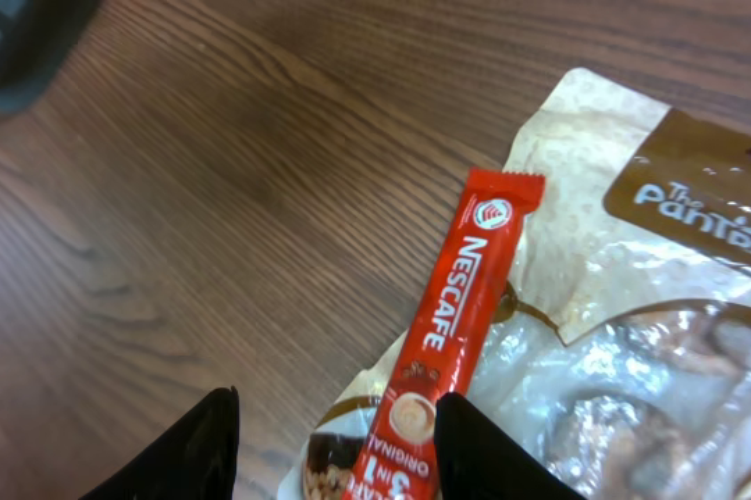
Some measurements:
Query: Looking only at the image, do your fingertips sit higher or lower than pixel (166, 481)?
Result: higher
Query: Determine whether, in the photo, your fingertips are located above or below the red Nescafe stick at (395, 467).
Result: above
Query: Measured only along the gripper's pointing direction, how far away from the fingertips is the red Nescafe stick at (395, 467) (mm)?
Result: 45 millimeters
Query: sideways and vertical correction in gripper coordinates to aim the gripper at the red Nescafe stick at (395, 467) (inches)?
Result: right by 0.8 inches; down by 2.8 inches
